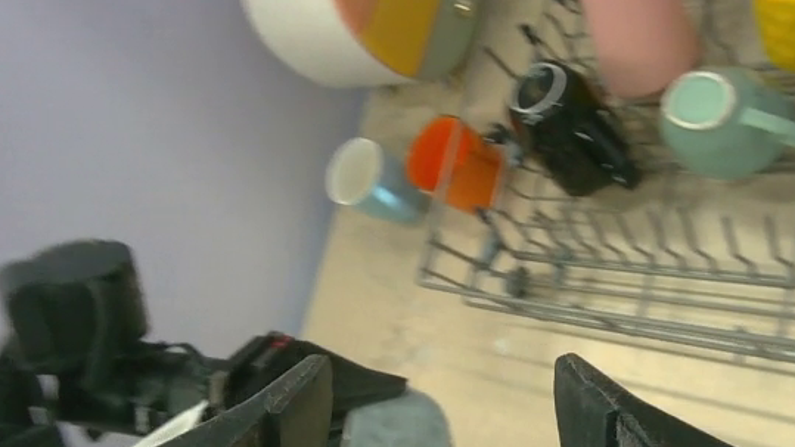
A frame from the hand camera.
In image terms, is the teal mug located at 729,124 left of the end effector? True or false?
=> false
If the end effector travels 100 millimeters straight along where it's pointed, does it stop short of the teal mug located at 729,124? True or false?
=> true
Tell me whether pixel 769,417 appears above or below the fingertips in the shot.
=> below
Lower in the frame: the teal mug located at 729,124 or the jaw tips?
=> the jaw tips
